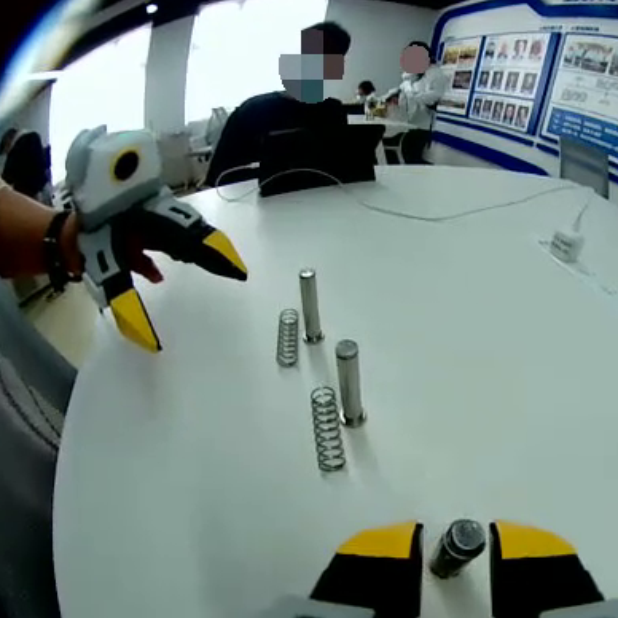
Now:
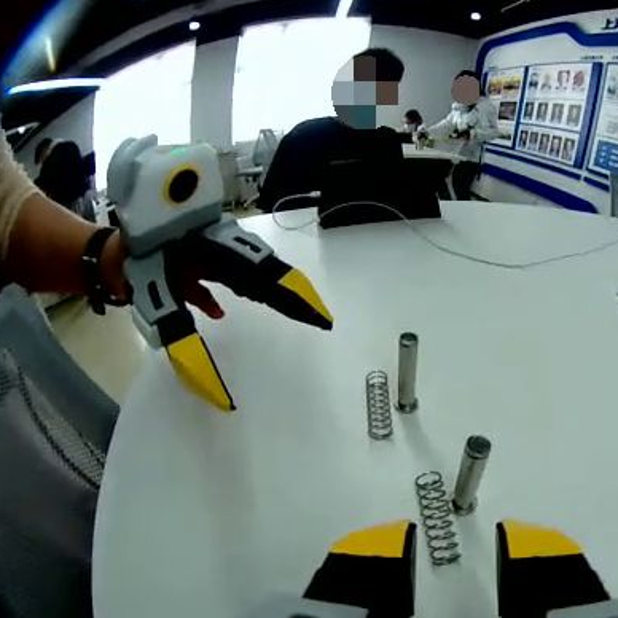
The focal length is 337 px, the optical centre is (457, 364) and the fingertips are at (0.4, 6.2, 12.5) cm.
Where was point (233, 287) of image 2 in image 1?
[170, 253]
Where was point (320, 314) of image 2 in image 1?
[237, 267]
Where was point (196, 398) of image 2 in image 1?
[134, 346]
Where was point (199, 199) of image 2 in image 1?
[140, 176]
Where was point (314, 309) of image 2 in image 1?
[232, 263]
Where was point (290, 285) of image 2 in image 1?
[213, 244]
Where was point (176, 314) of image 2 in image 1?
[118, 275]
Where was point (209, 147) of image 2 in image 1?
[149, 131]
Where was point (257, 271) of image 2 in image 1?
[186, 235]
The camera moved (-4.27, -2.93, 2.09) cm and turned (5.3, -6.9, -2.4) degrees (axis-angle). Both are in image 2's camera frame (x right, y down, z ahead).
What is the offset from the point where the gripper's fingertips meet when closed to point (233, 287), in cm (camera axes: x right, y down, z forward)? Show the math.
Match in image 1: (170, 253)
Lens distortion: too large to triangulate
Depth ≈ 20.0 cm
Right of the camera ≈ -16.2 cm
Down from the camera ≈ -5.6 cm
From the fingertips = (right, down, depth) − fingertips = (-16.2, -5.6, 20.0) − (0.4, 6.2, 12.5) = (-16.6, -11.8, 7.5) cm
Between the fingers? no
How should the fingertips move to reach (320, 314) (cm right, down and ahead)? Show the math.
Match in image 1: (237, 267)
Lens distortion: too large to triangulate
Depth ≈ 19.5 cm
Right of the camera ≈ -8.5 cm
Down from the camera ≈ -3.1 cm
From the fingertips = (right, down, depth) − fingertips = (-8.5, -3.1, 19.5) − (0.4, 6.2, 12.5) = (-8.9, -9.3, 7.0) cm
Between the fingers? no
